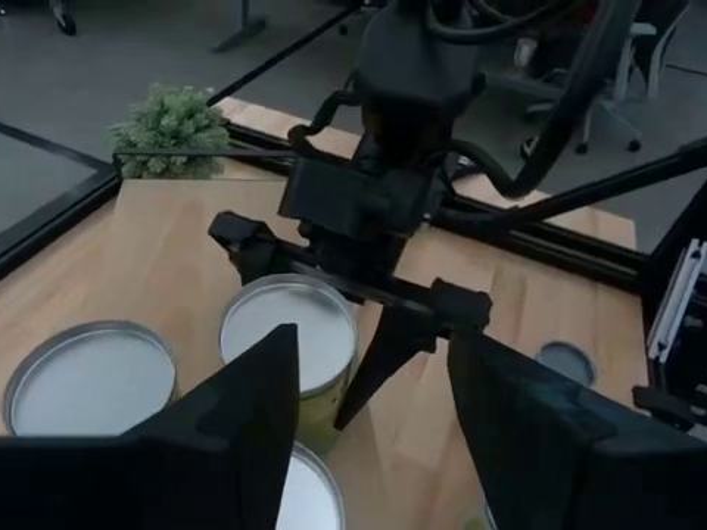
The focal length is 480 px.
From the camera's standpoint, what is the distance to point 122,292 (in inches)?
13.60

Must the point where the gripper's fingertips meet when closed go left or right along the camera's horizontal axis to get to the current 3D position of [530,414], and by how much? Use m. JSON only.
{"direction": "right", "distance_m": 0.020}

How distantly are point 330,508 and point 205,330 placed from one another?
0.621ft

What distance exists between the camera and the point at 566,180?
253.6 centimetres

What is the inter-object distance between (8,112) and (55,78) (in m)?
0.44

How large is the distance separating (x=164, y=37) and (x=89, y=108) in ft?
3.64

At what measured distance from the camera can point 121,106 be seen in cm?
258.7

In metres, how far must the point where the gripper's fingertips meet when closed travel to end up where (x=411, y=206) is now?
0.17

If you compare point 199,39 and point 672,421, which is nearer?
point 672,421

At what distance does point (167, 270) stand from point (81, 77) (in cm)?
302.4

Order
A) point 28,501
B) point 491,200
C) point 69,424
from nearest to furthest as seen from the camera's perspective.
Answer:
point 28,501, point 69,424, point 491,200

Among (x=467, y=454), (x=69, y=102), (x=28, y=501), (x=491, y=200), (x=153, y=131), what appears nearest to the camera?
(x=28, y=501)

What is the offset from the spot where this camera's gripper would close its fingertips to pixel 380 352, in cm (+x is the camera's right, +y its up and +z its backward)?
(0.8, -2.9, -15.5)

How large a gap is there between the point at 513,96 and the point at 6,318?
3176 mm

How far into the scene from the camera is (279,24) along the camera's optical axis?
3.82m

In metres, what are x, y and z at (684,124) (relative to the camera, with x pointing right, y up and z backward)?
(2.059, 0.877, -3.013)

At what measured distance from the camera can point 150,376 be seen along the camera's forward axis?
0.21 metres

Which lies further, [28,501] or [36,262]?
[36,262]

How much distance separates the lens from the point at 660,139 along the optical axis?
283.5 cm

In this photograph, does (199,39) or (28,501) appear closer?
(28,501)

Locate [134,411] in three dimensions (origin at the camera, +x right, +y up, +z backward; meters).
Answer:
(-0.090, -0.060, -0.192)

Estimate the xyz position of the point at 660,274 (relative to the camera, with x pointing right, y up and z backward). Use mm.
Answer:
(396, -12, -622)

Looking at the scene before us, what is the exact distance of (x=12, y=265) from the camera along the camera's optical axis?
0.54 meters

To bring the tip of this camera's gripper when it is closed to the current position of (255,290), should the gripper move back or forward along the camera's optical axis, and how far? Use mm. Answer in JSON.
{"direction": "forward", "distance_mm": 138}

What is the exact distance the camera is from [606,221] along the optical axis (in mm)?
764

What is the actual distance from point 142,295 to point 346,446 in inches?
7.28

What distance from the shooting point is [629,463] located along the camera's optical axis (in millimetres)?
54
